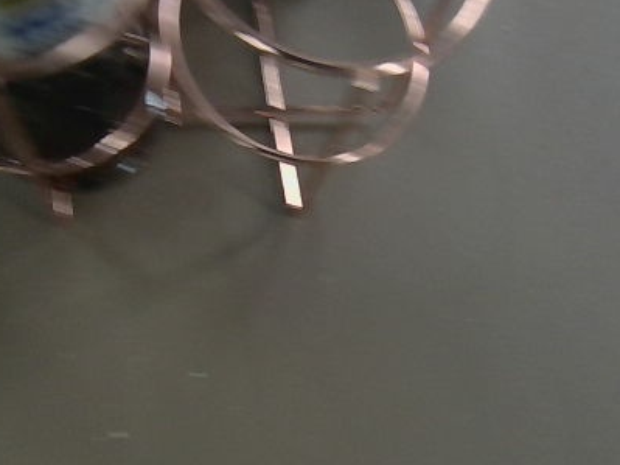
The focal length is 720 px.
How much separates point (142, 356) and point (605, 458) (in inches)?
7.44

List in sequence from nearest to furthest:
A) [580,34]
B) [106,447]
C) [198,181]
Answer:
[106,447]
[198,181]
[580,34]

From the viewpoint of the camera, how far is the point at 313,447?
267mm

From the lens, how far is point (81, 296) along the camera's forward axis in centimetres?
26.6

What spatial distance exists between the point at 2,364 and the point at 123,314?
0.04 metres

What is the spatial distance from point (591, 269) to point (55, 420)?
225 millimetres

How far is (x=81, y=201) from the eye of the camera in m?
0.28

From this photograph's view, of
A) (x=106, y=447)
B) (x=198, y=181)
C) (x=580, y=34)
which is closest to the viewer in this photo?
(x=106, y=447)

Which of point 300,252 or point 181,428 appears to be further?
point 300,252

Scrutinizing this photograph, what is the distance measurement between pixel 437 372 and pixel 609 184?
4.69 inches

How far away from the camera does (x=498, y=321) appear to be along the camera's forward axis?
296 millimetres

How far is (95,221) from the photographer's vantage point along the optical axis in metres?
0.27

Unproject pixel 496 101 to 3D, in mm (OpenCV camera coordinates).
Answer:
(82, -57, 324)

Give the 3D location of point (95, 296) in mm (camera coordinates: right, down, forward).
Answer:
(-80, 24, 267)

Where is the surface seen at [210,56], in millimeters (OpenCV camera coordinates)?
(-41, -72, 301)

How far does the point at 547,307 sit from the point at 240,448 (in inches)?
5.51

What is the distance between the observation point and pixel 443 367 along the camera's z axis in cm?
28.6

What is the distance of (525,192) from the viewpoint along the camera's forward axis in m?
0.32

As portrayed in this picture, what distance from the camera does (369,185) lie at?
11.85 inches

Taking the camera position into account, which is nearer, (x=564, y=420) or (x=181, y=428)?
(x=181, y=428)

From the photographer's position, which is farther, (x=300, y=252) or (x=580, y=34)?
(x=580, y=34)

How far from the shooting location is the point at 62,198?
272mm

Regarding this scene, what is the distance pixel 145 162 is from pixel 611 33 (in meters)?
0.22
